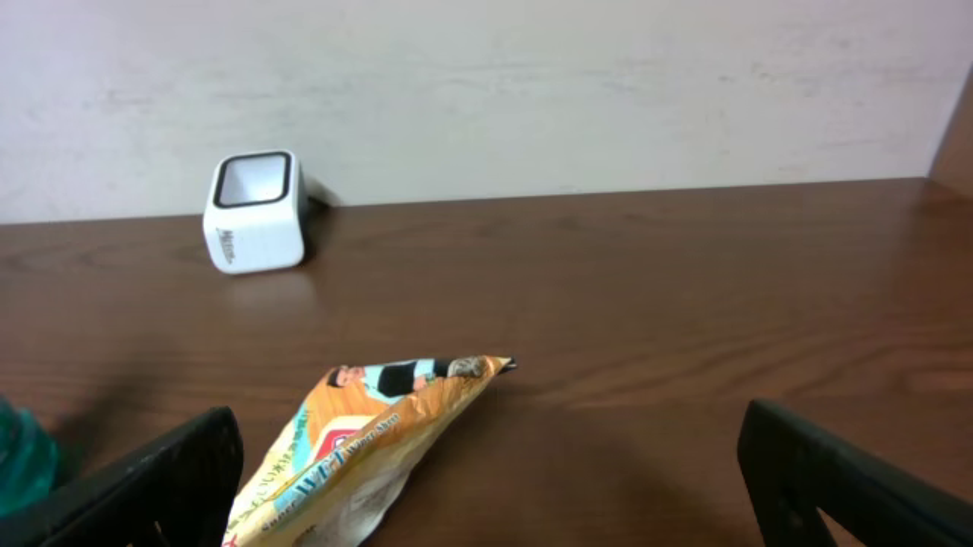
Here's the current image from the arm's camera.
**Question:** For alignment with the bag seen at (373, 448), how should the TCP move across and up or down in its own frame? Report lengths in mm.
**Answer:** left 47 millimeters / down 84 millimeters

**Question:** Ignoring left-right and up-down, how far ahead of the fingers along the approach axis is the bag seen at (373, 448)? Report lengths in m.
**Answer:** 0.086 meters

